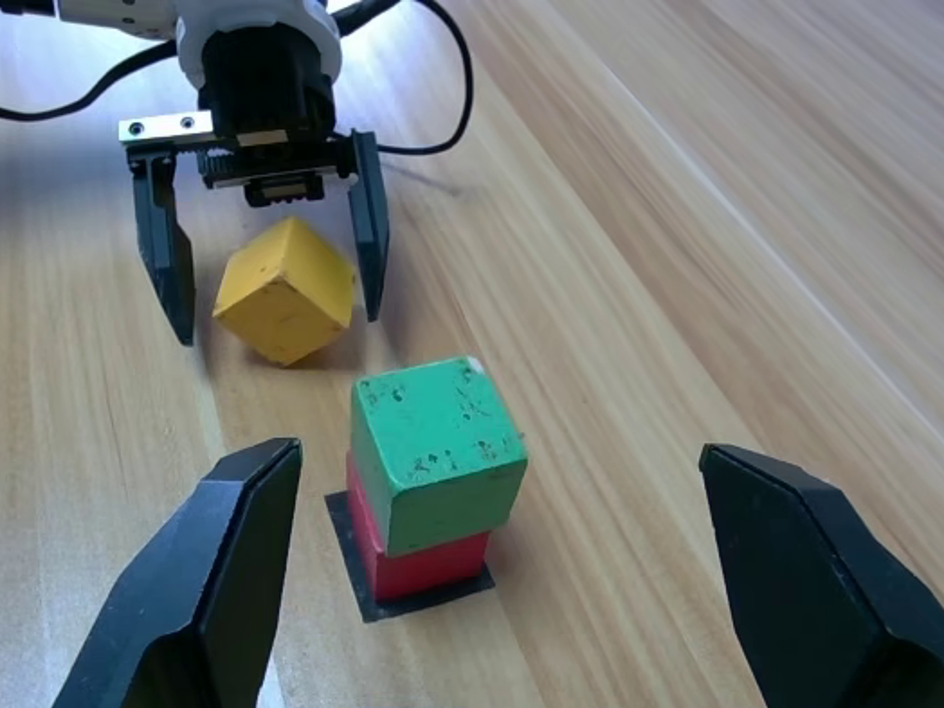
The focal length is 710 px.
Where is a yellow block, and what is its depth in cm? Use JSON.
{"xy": [285, 296], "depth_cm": 27.8}
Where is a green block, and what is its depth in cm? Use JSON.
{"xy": [438, 449], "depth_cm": 20.0}
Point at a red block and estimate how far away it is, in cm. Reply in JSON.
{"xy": [399, 577], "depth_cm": 24.1}
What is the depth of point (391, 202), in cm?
37.9
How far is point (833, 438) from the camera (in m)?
0.319
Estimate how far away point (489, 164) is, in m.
0.408
